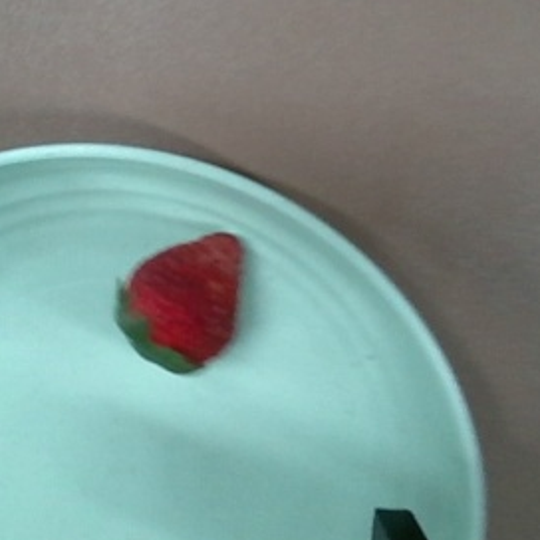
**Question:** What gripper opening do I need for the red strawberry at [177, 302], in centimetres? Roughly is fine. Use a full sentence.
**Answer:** The true width of the red strawberry at [177, 302] is 3 cm.

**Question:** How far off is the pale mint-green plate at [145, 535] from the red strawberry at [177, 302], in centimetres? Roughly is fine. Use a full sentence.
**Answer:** From the red strawberry at [177, 302] to the pale mint-green plate at [145, 535] it is 8 cm.

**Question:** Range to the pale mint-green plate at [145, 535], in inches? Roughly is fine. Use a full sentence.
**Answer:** The depth of the pale mint-green plate at [145, 535] is 9 in.

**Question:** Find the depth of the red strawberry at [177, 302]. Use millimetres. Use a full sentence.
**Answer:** The distance between the lens and the red strawberry at [177, 302] is 191 mm.

